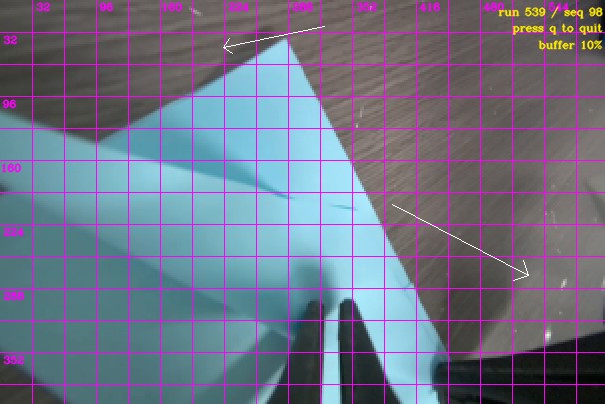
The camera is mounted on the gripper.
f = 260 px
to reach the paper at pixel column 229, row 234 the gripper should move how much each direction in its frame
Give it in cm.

3.0 cm left, 3.4 cm up and 0.2 cm forward.

